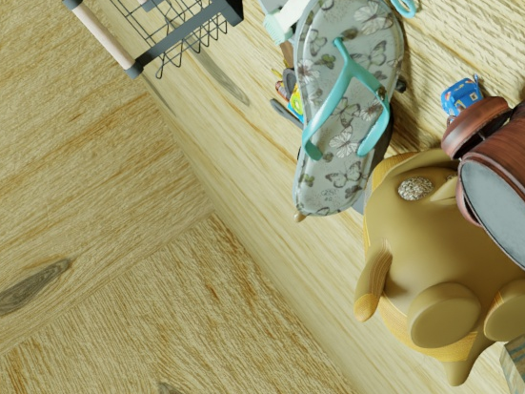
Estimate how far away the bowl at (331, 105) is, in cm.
91.9
